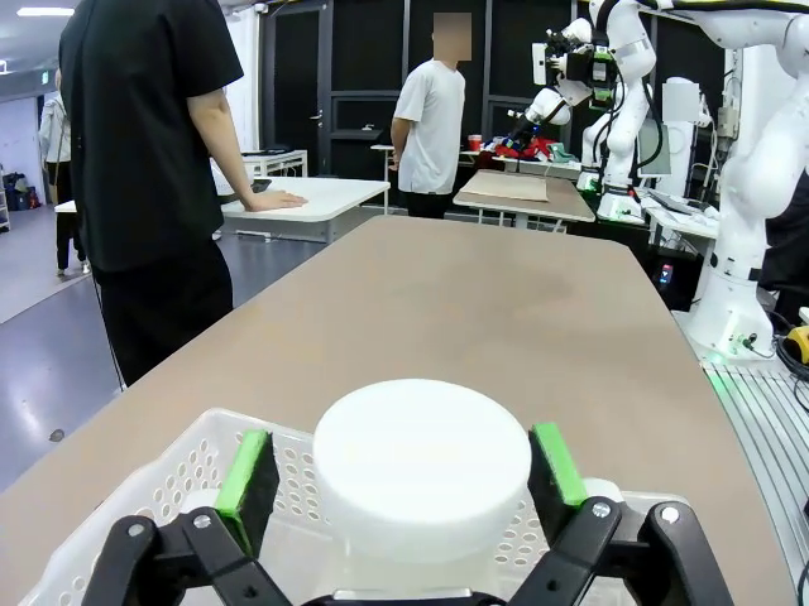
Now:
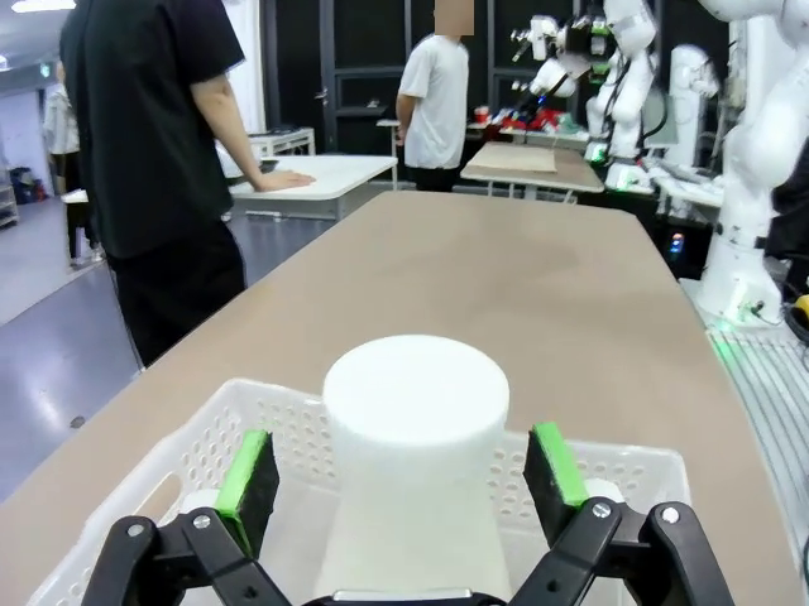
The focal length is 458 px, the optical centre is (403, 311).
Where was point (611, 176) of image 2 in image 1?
[603, 205]
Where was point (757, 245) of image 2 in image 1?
[751, 277]
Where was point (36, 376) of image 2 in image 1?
[19, 386]
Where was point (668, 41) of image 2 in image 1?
[659, 71]
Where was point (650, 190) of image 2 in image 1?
[641, 220]
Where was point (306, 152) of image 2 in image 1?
[299, 173]
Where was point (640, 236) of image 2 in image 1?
[633, 268]
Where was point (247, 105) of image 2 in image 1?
[242, 123]
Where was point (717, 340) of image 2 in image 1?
[709, 373]
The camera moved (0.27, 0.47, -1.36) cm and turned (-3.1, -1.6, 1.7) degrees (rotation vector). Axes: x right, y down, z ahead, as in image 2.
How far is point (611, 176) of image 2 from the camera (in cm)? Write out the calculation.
Match in image 1: (603, 205)
Lens distortion: too large to triangulate
Estimated depth ≈ 179.9 cm
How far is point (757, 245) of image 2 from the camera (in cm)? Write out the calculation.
Match in image 1: (751, 277)
Lens distortion: too large to triangulate
Estimated depth ≈ 68.1 cm
